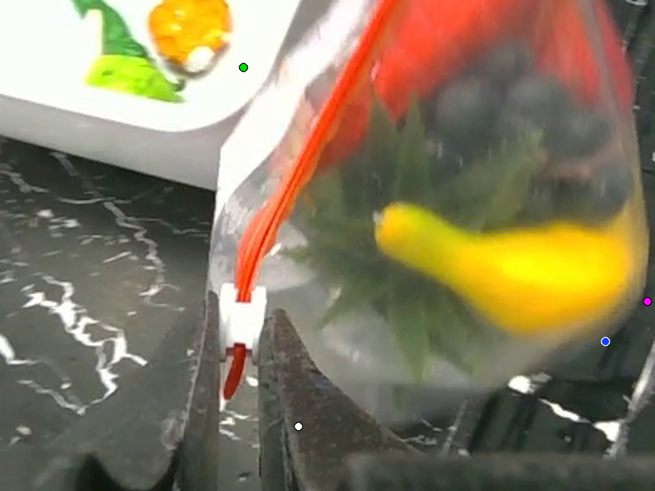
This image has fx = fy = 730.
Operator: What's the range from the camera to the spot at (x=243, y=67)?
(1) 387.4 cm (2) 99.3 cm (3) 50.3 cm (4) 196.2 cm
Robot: (3)
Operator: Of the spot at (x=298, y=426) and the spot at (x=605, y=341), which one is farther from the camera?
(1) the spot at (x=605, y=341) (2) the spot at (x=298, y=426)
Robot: (1)
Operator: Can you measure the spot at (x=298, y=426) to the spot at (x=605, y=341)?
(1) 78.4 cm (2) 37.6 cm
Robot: (2)
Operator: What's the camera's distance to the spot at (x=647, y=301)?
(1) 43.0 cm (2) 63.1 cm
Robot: (1)
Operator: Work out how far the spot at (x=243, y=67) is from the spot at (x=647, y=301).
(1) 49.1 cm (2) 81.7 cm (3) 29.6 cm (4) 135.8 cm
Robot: (3)
